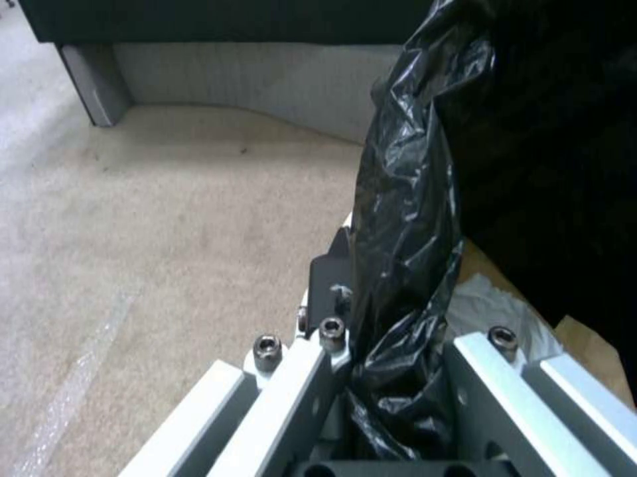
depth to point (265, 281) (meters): 0.542
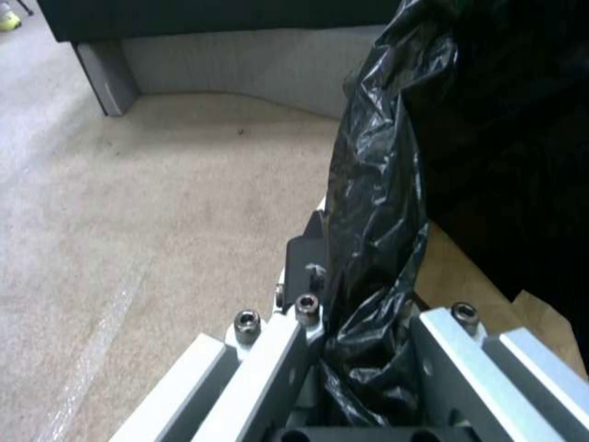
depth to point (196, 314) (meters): 0.477
